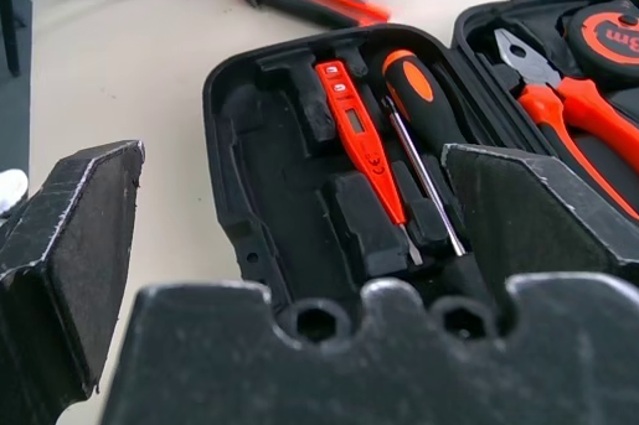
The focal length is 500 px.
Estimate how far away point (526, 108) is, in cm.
25.3
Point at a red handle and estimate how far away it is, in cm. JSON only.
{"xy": [542, 104], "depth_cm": 24.8}
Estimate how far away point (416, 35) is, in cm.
28.2
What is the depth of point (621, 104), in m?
0.251
